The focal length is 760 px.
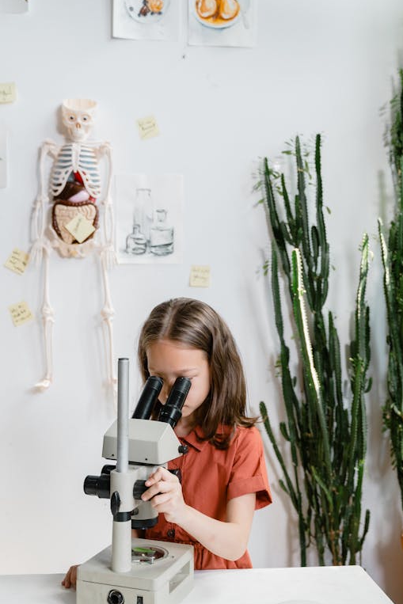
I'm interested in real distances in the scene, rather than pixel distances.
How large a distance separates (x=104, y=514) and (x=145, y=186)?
122 centimetres

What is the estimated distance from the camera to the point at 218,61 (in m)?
2.78

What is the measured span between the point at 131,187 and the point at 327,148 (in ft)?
2.38

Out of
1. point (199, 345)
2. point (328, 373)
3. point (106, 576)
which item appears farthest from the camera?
point (328, 373)

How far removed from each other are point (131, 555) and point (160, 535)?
0.34m

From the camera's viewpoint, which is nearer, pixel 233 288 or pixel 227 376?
pixel 227 376

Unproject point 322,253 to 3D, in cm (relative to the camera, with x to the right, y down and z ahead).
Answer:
(43, -17, 268)

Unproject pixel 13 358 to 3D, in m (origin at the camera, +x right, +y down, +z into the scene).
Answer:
(-0.68, 0.20, 2.74)

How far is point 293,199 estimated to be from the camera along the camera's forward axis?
111 inches

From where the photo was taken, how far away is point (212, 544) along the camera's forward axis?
162 centimetres

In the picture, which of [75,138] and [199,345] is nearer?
[199,345]

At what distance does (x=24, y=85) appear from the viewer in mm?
2732

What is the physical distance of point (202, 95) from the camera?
278 centimetres

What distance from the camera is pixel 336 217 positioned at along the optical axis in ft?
9.22

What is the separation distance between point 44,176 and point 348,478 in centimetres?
152

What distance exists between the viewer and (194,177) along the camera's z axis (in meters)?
2.78

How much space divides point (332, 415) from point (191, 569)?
1285 millimetres

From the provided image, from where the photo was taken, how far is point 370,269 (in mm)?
2821

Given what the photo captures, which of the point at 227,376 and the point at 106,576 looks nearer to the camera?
the point at 106,576

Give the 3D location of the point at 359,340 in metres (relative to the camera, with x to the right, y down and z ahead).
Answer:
(0.56, 0.14, 2.68)

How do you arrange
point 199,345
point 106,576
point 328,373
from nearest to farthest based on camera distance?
point 106,576
point 199,345
point 328,373

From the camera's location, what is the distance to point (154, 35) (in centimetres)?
275

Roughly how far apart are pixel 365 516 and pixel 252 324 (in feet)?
2.68
